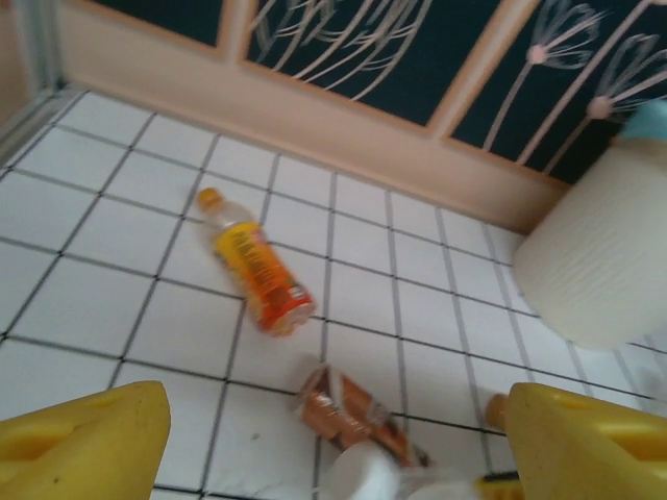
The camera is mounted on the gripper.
Question: In this picture, how far from the camera is the crushed brown bottle at (344,411)?
Answer: 37.0 centimeters.

Question: What's the range from the camera to pixel (591,378)?
Answer: 60.1 centimeters.

Question: I want to know how far pixel (518,284) is from the camera.
Answer: 67.8 centimeters.

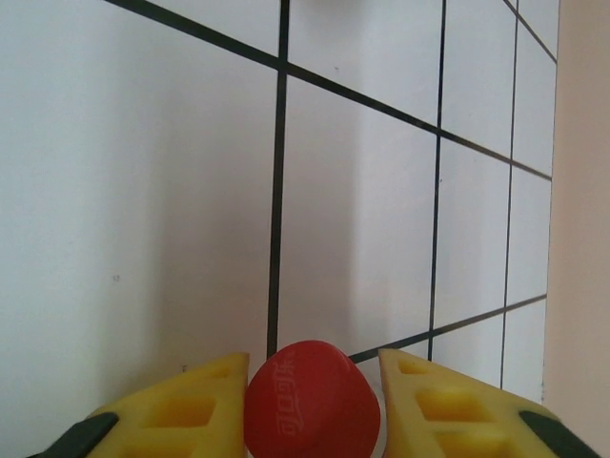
Question: In this picture, how far from the camera is the red cap at (311,401)?
Answer: 7.5 centimeters.

Question: What's the range from the camera to pixel (426,228)?
Answer: 17.9 centimeters.

Question: I want to know how far pixel (397,435) is from the camera.
Answer: 6.0 centimeters.

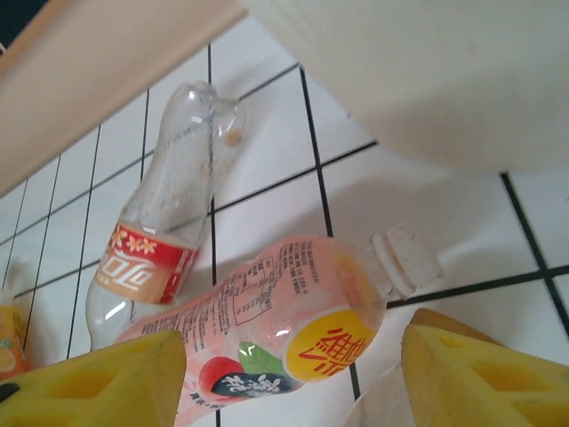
Question: In this picture, how far from the camera is pixel (293,270)?
Answer: 15.5 centimeters.

Question: What's the range from the camera to pixel (180,28)?
Answer: 39.5 centimeters.

Question: I want to know how far the pink bottle at (284,330) is from the camera.
Answer: 14.5 centimeters.

